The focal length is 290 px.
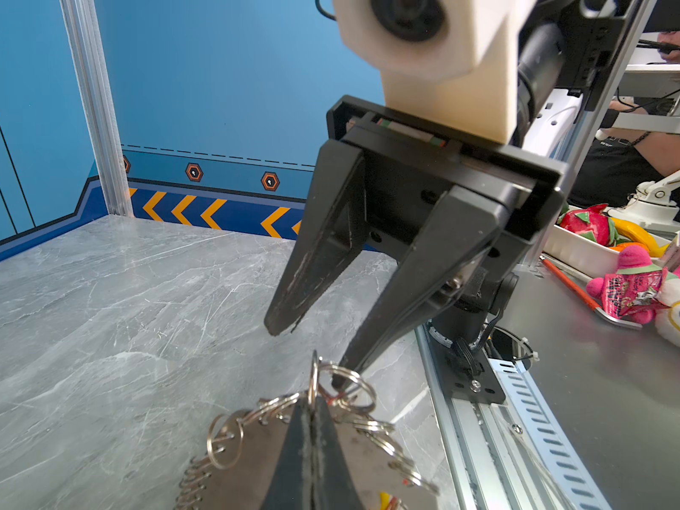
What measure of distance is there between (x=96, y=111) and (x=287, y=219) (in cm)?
49.3

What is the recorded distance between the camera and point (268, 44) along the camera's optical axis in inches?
22.26

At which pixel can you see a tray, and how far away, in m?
(584, 251), 0.664 m

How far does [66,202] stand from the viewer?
1.906 ft

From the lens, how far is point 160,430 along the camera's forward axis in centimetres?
25.9

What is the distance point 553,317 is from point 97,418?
656mm

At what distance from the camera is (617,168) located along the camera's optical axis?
1083 millimetres

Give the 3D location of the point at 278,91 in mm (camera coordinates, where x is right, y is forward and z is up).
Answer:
(-136, 599, 330)

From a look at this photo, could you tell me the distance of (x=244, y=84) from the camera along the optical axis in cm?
59.6

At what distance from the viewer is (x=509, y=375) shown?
39.6 centimetres

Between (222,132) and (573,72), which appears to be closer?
(573,72)

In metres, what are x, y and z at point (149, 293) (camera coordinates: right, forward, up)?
(-0.301, 0.424, -0.057)

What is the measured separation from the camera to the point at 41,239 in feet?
1.742

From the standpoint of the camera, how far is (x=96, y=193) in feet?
2.135

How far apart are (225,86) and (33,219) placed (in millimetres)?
471

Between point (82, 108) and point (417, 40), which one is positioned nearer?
point (417, 40)

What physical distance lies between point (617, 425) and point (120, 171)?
0.991 metres

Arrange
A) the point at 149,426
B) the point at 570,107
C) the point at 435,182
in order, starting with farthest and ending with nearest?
the point at 570,107
the point at 149,426
the point at 435,182
